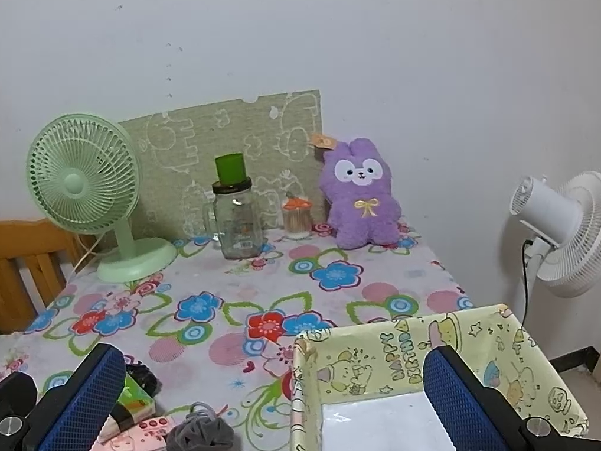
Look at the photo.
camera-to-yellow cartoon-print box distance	29.5 centimeters
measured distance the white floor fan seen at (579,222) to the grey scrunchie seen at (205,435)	76.5 centimeters
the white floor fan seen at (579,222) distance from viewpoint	54.9 centimeters
